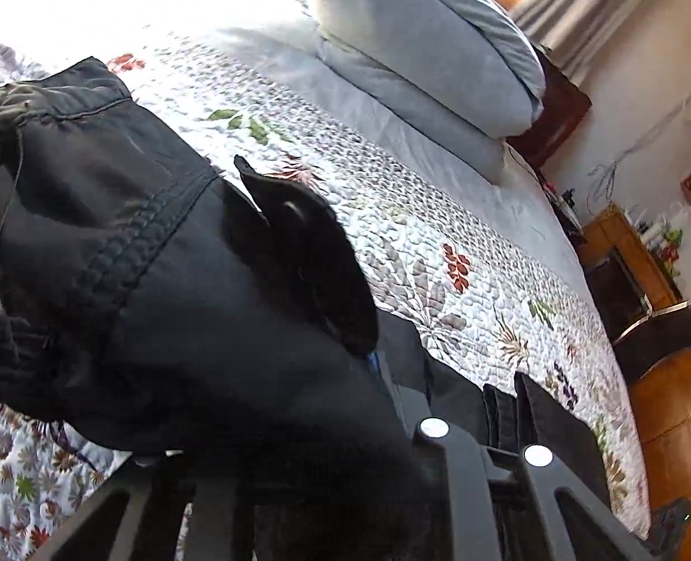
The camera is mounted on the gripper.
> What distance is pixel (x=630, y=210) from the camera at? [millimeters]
1862mm
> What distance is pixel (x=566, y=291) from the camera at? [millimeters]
755mm
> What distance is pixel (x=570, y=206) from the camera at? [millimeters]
1868mm
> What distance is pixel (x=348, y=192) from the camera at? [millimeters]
486mm
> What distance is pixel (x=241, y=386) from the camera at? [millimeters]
64mm
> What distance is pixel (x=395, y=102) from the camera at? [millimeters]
812mm
